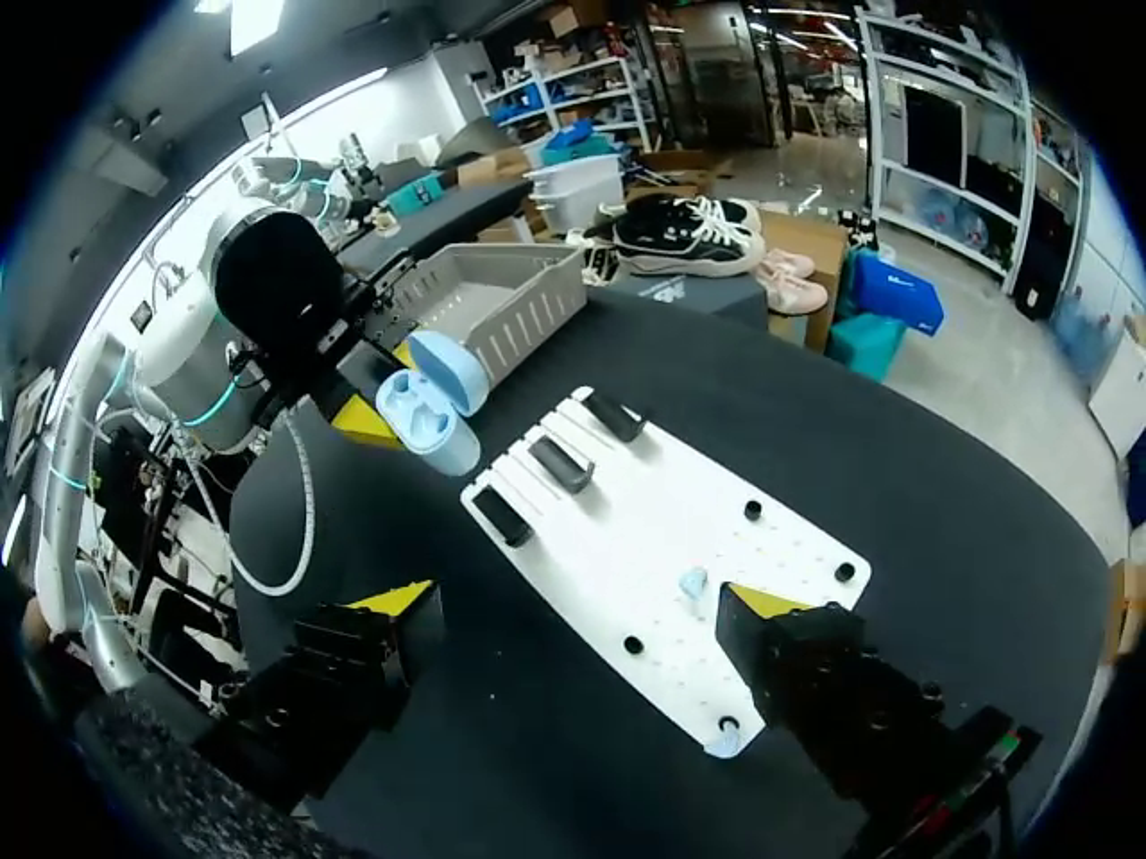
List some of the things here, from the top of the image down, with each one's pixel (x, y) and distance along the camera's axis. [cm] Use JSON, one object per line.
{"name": "cardboard box", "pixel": [507, 163], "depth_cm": 179.1}
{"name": "white plastic bin", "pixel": [561, 179], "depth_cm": 135.6}
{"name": "blue box", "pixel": [412, 197], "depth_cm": 162.1}
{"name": "white plastic bin", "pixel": [577, 208], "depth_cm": 144.9}
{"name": "black sneaker", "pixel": [649, 238], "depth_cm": 63.5}
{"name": "cardboard box", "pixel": [824, 242], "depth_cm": 82.6}
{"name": "pink shoe", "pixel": [795, 265], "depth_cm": 72.1}
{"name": "pink shoe", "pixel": [786, 296], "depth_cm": 67.0}
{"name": "gray plastic basket", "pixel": [500, 301], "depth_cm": 54.3}
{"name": "white perforated board", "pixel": [636, 562], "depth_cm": 24.8}

